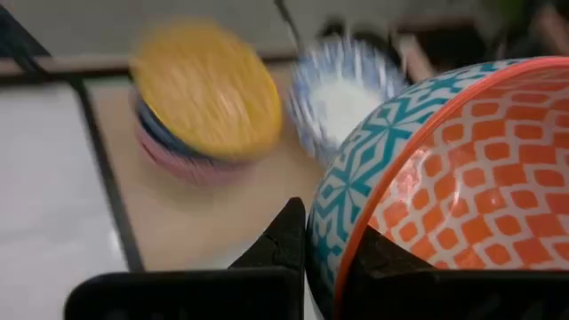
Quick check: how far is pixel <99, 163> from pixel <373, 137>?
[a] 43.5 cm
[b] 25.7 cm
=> a
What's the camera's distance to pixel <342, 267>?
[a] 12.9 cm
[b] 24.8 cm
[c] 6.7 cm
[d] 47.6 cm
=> c
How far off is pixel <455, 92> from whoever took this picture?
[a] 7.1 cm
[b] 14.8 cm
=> a
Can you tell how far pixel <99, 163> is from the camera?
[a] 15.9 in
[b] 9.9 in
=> a
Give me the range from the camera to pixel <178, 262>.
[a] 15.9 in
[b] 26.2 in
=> a
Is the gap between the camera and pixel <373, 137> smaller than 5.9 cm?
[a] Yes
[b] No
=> b
